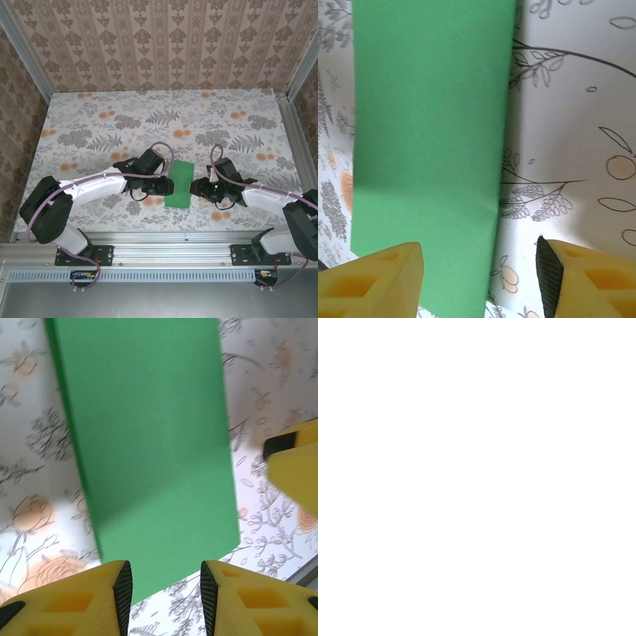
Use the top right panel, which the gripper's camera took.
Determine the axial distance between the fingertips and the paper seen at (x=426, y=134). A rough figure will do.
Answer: ~2 inches
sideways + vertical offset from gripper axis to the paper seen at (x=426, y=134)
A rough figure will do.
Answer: left by 1 inch; up by 1 inch
